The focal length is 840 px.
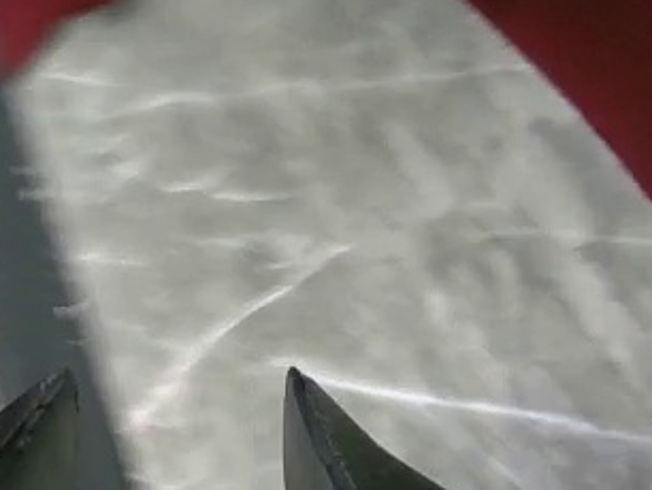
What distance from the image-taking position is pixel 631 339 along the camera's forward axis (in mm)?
174

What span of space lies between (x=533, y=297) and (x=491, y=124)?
0.038 meters

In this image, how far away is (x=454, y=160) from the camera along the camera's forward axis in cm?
19.7

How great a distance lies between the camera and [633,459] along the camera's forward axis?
0.177 m

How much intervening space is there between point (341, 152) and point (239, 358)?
8.0 centimetres

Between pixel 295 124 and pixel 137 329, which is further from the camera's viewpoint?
pixel 137 329

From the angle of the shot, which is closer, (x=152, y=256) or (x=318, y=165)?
(x=318, y=165)

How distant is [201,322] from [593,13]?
0.518ft

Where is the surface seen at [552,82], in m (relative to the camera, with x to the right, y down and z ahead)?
(0.045, -0.032, 0.178)

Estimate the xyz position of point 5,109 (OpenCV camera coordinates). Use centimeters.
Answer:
(-13.8, -5.9, 35.0)

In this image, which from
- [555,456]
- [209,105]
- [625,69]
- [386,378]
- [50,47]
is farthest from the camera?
[50,47]

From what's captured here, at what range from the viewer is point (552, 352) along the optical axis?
0.613ft

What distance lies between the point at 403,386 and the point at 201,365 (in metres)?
0.087

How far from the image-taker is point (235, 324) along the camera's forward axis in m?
0.262

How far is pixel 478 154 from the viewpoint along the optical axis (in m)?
0.193

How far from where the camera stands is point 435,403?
8.31 inches

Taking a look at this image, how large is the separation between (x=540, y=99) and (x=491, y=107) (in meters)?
0.012

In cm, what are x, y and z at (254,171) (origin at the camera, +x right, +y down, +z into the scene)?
(-2.1, -2.1, 24.6)

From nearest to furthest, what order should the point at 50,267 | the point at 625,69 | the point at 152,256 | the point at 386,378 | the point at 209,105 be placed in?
the point at 625,69 → the point at 386,378 → the point at 209,105 → the point at 152,256 → the point at 50,267

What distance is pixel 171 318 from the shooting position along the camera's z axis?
28.8cm

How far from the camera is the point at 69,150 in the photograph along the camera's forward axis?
32.1cm

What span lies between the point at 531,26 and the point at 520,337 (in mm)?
66

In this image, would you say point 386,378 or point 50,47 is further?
point 50,47
